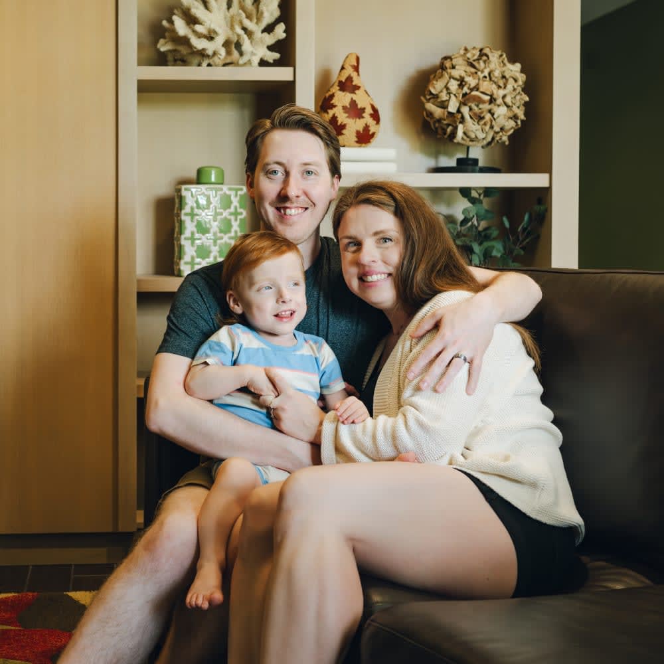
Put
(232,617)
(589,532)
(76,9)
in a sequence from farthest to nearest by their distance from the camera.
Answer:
(76,9)
(589,532)
(232,617)

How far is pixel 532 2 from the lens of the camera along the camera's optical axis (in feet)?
9.41

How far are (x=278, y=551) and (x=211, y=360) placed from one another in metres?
0.55

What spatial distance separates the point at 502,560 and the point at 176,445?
814 mm

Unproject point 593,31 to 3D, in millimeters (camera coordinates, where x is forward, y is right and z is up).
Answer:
(4898, 1583, 1821)

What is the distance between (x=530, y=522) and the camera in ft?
4.60

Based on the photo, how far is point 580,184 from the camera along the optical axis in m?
4.88

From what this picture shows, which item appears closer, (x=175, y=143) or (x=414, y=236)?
(x=414, y=236)

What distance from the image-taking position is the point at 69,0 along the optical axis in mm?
2555

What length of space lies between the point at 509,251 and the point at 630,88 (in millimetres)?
2181

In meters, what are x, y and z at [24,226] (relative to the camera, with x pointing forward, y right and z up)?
(2.60, -0.99, 0.34)

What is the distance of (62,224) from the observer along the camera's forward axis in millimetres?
2607

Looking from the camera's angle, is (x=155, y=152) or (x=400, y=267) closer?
(x=400, y=267)

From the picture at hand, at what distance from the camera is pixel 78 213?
103 inches

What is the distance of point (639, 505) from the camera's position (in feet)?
4.80

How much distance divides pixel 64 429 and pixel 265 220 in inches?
46.2

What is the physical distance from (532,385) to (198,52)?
171 cm

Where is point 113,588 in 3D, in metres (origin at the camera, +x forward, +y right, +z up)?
(1.47, -0.40, -0.47)

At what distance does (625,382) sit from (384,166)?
1.46 m

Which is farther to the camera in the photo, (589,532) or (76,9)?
(76,9)

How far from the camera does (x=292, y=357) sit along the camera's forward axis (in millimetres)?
1754

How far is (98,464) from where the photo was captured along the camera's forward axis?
2.68 meters

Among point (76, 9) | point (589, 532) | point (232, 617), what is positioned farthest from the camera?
point (76, 9)
